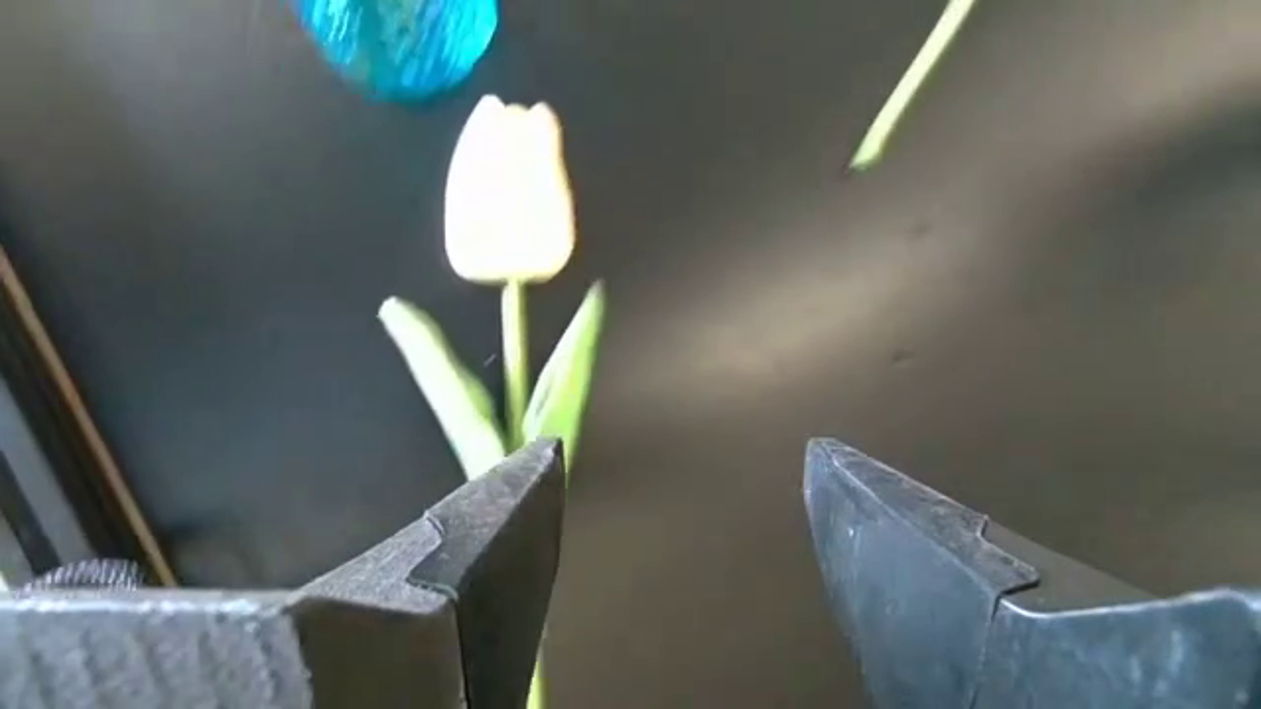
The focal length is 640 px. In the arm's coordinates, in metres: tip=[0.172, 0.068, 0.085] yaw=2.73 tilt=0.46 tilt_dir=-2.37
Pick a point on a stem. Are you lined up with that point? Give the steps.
Stem: at (515, 288)
Spot straight below the gripper: (613, 443)
Offset right in the image ~ -0.031 m
Offset up in the image ~ 0.048 m
Image right, in the arm's axes = (cos(yaw), sin(yaw)) = (cos(2.73), sin(2.73)) = (-0.916, 0.400)
Image up, in the arm's axes = (-sin(yaw), cos(yaw)) = (-0.400, -0.916)
Move = offset right * image right + offset up * image up = -0.031 * (-0.916, 0.400) + 0.048 * (-0.400, -0.916) = (0.009, -0.056) m
Target = tip + move = (0.172, 0.068) + (0.009, -0.056) = (0.181, 0.012) m
Distance to move = sqrt(0.009**2 + (-0.056)**2) = 0.057 m
Lined up (within 0.02 m)? 0.057 >= 0.02, so no
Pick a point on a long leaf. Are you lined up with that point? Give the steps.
Long leaf: at (454, 390)
Spot straight below the gripper: (613, 443)
Offset right in the image ~ -0.048 m
Offset up in the image ~ 0.016 m
Image right, in the arm's axes = (cos(yaw), sin(yaw)) = (cos(2.73), sin(2.73)) = (-0.916, 0.400)
Image up, in the arm's axes = (-sin(yaw), cos(yaw)) = (-0.400, -0.916)
Move = offset right * image right + offset up * image up = -0.048 * (-0.916, 0.400) + 0.016 * (-0.400, -0.916) = (0.038, -0.034) m
Target = tip + move = (0.172, 0.068) + (0.038, -0.034) = (0.210, 0.034) m
Distance to move = sqrt(0.038**2 + (-0.034)**2) = 0.051 m
Lined up (within 0.02 m)? 0.051 >= 0.02, so no
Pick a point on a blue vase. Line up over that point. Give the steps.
Blue vase: at (404, 46)
Spot straight below the gripper: (613, 443)
Offset right in the image ~ -0.062 m
Offset up in the image ~ 0.112 m
Image right, in the arm's axes = (cos(yaw), sin(yaw)) = (cos(2.73), sin(2.73)) = (-0.916, 0.400)
Image up, in the arm's axes = (-sin(yaw), cos(yaw)) = (-0.400, -0.916)
Move = offset right * image right + offset up * image up = -0.062 * (-0.916, 0.400) + 0.112 * (-0.400, -0.916) = (0.012, -0.127) m
Target = tip + move = (0.172, 0.068) + (0.012, -0.127) = (0.184, -0.059) m
Distance to move = sqrt(0.012**2 + (-0.127)**2) = 0.128 m
Lined up already (within 0.02 m)? 0.128 >= 0.02, so no
